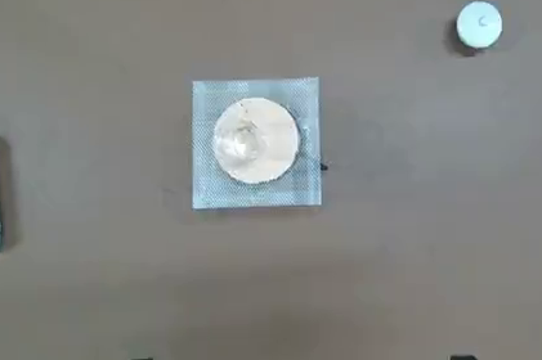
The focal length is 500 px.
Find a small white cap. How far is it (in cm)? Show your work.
Location: (480, 19)
Edge pixels: (478, 1), (478, 48)
Apparent size = 48 − 1 = 47 px
True size ≈ 5.4 cm
Depth = focal length × true size ÷ apparent size = 500 × 5.4 ÷ 47 = 57.4 cm
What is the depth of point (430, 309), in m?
0.613
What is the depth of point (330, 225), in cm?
61.6
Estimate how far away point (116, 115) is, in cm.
62.3
